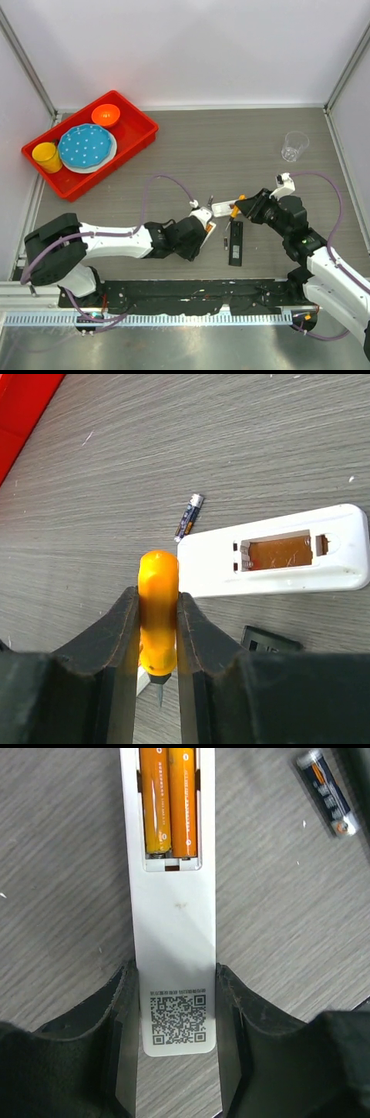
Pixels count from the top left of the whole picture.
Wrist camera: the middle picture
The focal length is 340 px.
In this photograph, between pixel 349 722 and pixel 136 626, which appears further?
pixel 136 626

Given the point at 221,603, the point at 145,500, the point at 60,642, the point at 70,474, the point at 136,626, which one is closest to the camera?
the point at 136,626

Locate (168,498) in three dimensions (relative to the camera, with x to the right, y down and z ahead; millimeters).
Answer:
(-15, -55, 303)

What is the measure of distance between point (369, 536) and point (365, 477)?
0.118ft

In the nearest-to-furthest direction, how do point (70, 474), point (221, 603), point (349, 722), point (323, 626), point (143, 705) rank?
point (349, 722) < point (323, 626) < point (221, 603) < point (143, 705) < point (70, 474)

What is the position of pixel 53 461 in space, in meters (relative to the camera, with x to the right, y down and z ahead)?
(-0.177, -0.132, 0.445)

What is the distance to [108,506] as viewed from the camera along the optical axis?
356 millimetres

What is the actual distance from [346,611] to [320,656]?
0.19 metres

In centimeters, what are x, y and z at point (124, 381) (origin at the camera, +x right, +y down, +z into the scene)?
(-6.8, -20.0, 37.3)

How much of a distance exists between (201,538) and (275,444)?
0.09 meters

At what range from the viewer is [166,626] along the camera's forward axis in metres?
0.14

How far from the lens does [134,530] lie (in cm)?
32.5

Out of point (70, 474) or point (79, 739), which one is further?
point (70, 474)

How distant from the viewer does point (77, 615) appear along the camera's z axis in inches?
14.23

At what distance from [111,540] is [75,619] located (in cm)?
9.7

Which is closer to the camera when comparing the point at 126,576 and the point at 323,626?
the point at 323,626

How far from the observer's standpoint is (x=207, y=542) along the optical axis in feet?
0.81

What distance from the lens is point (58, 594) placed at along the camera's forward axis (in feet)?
1.28

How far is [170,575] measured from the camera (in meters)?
0.12

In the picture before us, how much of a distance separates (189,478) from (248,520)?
0.07 metres

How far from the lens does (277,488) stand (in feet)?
0.79

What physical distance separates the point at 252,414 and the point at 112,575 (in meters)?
0.19

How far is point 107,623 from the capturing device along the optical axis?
0.10 m
